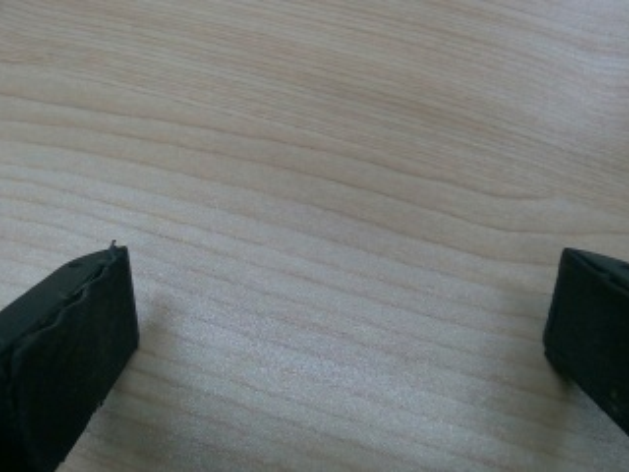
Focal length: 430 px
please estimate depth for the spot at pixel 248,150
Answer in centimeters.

roughly 12.0 centimeters

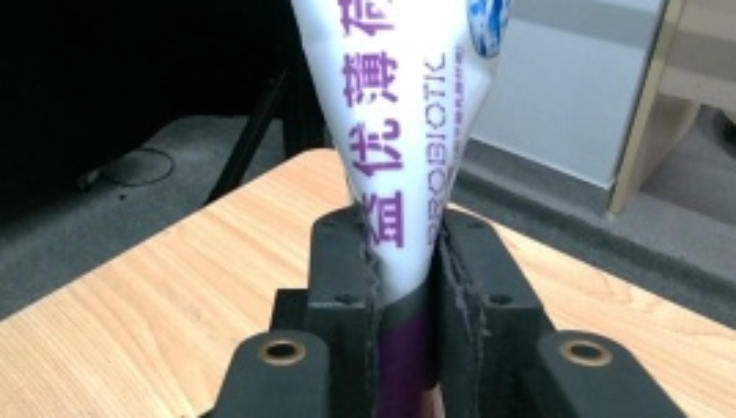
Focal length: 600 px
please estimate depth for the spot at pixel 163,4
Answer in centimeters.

roughly 141.5 centimeters

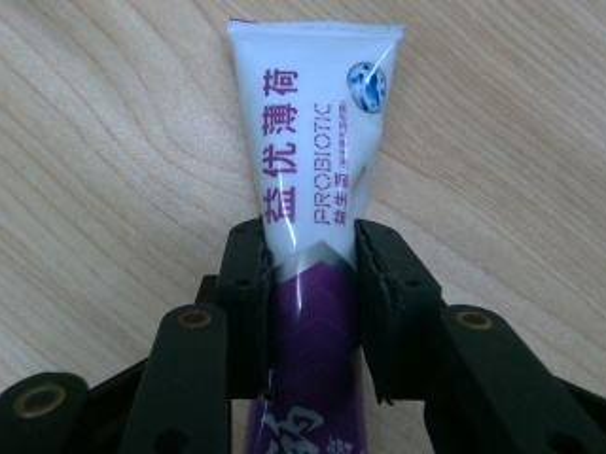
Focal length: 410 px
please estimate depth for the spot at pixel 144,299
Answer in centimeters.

roughly 10.9 centimeters

